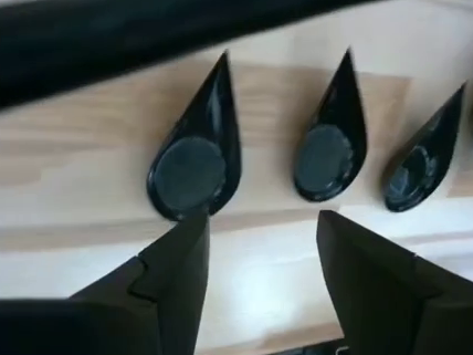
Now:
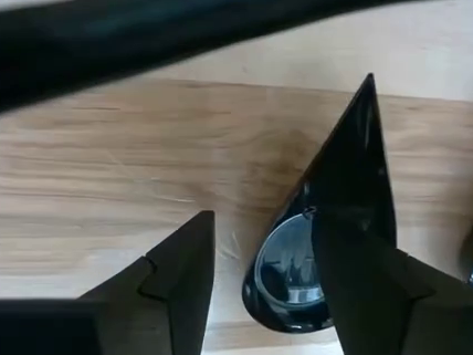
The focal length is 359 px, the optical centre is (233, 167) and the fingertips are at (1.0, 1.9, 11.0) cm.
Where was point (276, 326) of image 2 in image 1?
[171, 215]
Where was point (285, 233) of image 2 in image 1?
[174, 153]
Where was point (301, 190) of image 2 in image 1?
[182, 124]
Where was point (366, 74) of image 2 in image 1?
[221, 48]
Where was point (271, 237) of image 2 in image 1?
[165, 155]
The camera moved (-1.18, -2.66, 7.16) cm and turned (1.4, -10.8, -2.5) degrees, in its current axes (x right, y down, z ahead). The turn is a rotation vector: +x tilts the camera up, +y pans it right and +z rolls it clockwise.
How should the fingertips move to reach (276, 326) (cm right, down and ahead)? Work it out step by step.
Same point in image 1: (171, 215)
Lens distortion: small
Corrected for the turn = (171, 215) rotated by (-1.4, 10.8, 2.5) degrees = (237, 222)
Parallax in y = 222 - 326 = -104 px
Pixels from centre = 222 - 167 = 55 px
Depth = (focal length * move down - pixels from centre * move ahead) / parallax = (359 * (-2.66) - 55 * 7.16) / (-104) = (-954.94 - 393.8) / (-104) = -1348.74 / (-104) = 13.0 cm
Right of the camera = (x - centre x) * depth / focal length = (276 - 233) * 13.0 / 359 = 1.6 cm
Down from the camera = (y - centre y) * depth / focal length = (326 - 167) * 13.0 / 359 = 5.8 cm
Offset = (right, down, depth) - fingertips = (1.6, 5.8, 13.0) - (1.0, 1.9, 11.0) = (0.6, 3.9, 2.0) cm
Would the fingertips close on that exact spot? no
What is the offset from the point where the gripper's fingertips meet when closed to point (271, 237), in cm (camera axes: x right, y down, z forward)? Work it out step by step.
Same point in image 1: (165, 155)
Lens distortion: small
Corrected for the turn = (165, 155) rotated by (-1.4, 10.8, 2.5) degrees = (234, 162)
Parallax in y = 162 - 237 = -75 px
Pixels from centre = 162 - 167 = -5 px
Depth = (focal length * move down - pixels from centre * move ahead) / parallax = (359 * (-2.66) - (-5) * 7.16) / (-75) = (-954.94 - (-35.8)) / (-75) = -919.14 / (-75) = 12.3 cm
Right of the camera = (x - centre x) * depth / focal length = (271 - 233) * 12.3 / 359 = 1.3 cm
Down from the camera = (y - centre y) * depth / focal length = (237 - 167) * 12.3 / 359 = 2.4 cm
Offset = (right, down, depth) - fingertips = (1.3, 2.4, 12.3) - (1.0, 1.9, 11.0) = (0.3, 0.5, 1.3) cm
Would the fingertips close on that exact spot? maybe
